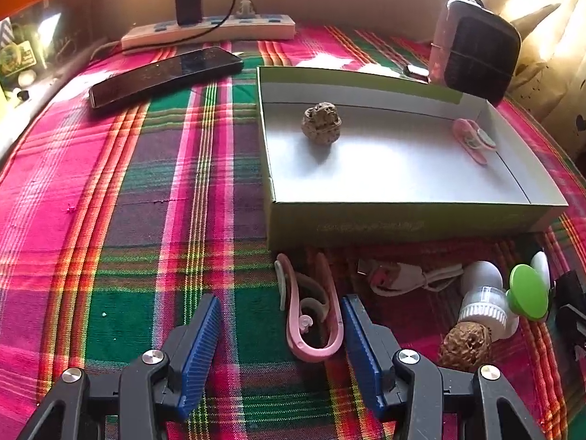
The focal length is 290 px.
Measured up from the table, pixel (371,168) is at 0.0 inches.
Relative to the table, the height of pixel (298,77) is 1.1 inches.
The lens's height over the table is 4.9 inches.
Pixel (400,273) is 0.7 inches above the table.
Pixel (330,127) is 0.9 inches above the table.
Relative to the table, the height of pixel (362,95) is 0.6 inches.
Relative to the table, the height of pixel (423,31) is 1.1 inches.
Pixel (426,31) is 1.1 inches above the table.
